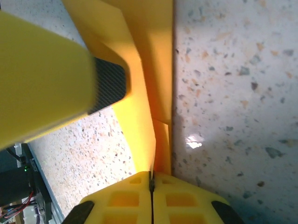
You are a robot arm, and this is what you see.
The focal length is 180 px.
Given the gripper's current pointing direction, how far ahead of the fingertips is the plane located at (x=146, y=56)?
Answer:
2.0 centimetres.
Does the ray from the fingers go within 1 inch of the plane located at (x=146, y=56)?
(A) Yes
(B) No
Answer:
(B) No
